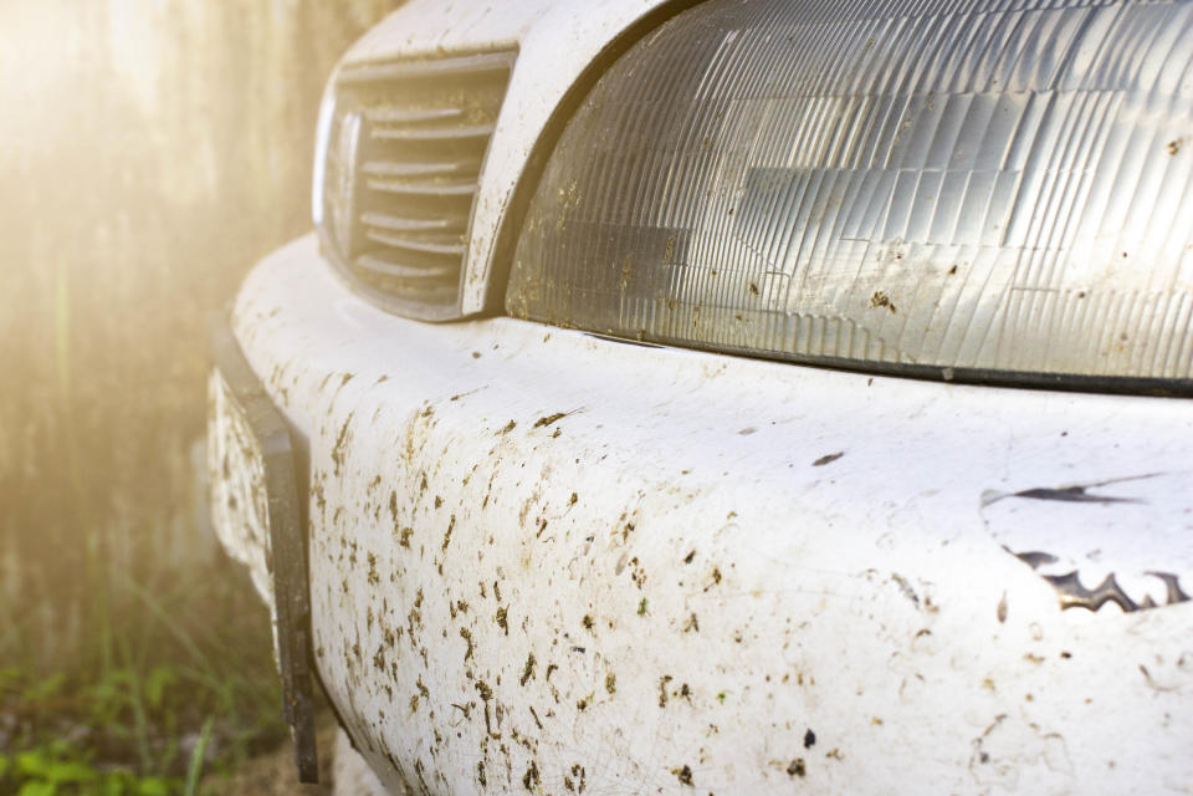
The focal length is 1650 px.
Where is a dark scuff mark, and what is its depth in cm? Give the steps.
Position in the image: (1071, 493)
Opposite edges: (982, 499), (1162, 474)
Size in pixels = sqrt((1162 - 982)^2 + (499 - 474)^2) = 182 px
Physical size: about 5.0 cm
Distance = focal length * physical size / size in pixels = 1650 * 5.0 / 182 = 45.3 cm
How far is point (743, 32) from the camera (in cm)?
56.3
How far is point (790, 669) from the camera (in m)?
0.467
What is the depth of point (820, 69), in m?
0.533
